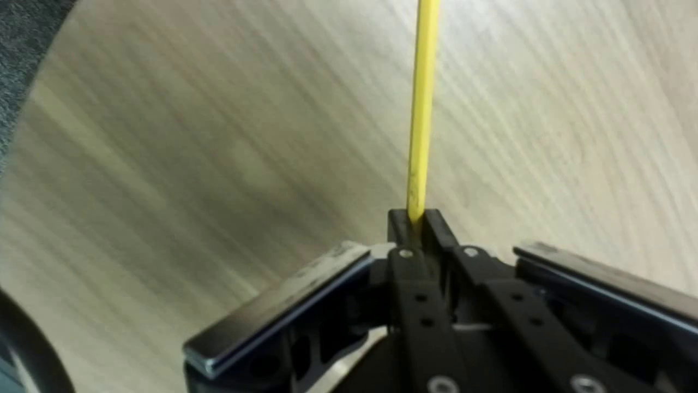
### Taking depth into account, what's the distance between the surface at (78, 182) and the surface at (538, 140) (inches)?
12.8

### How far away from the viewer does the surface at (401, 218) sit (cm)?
16.1

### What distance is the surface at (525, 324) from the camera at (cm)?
8.8

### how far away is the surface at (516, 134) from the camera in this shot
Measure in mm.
280

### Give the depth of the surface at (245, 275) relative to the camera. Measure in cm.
31.9

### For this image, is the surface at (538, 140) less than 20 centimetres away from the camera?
nope

